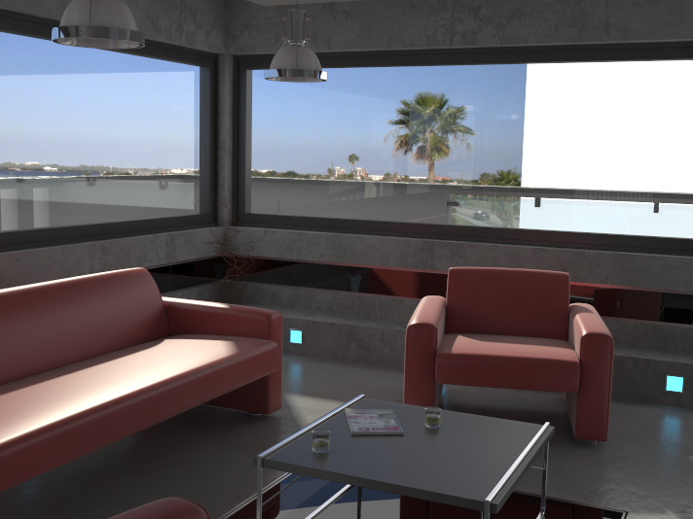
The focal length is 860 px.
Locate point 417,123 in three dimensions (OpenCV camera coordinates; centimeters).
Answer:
(57, -110, 697)

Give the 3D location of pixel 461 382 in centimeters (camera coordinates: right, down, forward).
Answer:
(66, 70, 492)

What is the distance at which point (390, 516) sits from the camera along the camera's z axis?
392 centimetres

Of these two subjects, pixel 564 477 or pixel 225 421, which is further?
pixel 225 421

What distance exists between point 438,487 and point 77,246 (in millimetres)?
3656

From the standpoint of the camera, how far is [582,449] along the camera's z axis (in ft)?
16.0

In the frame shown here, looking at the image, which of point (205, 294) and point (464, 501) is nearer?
point (464, 501)

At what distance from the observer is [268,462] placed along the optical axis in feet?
11.2

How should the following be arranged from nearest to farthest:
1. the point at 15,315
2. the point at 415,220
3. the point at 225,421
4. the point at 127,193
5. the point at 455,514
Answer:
1. the point at 455,514
2. the point at 15,315
3. the point at 225,421
4. the point at 127,193
5. the point at 415,220

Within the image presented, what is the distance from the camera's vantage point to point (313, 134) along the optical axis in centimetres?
737

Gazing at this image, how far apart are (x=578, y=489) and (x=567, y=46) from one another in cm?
343

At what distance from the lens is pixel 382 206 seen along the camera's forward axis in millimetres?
7171

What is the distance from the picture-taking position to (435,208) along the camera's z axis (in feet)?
22.9

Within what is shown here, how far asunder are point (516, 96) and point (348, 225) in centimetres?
173

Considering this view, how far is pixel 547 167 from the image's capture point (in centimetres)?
657

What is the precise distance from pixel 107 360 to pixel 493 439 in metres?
2.13

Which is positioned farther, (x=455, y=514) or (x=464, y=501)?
(x=455, y=514)

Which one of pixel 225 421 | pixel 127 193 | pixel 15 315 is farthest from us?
pixel 127 193

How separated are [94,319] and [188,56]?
3003mm

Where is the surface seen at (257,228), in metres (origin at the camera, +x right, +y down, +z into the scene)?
(-0.77, -0.27, 7.49)

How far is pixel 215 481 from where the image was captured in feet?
14.0

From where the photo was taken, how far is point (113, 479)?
427 cm

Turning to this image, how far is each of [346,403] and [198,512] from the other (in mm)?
1855
